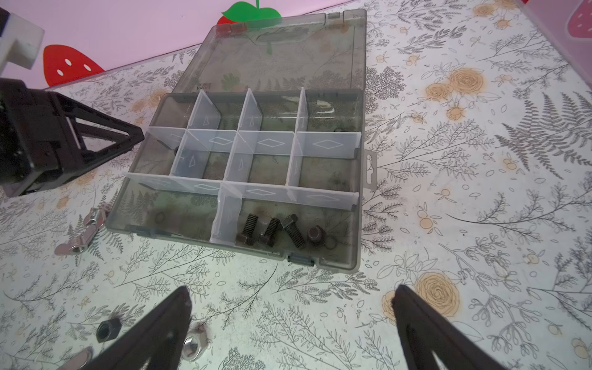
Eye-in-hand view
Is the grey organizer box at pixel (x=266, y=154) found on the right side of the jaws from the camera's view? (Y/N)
N

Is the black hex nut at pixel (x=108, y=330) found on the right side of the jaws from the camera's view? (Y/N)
N

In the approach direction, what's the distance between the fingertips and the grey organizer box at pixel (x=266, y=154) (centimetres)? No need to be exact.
22 centimetres

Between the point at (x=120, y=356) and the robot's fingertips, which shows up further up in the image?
the robot's fingertips

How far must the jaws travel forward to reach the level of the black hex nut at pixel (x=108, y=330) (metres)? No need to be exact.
0.09 metres

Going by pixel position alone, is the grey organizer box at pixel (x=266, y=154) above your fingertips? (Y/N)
Y

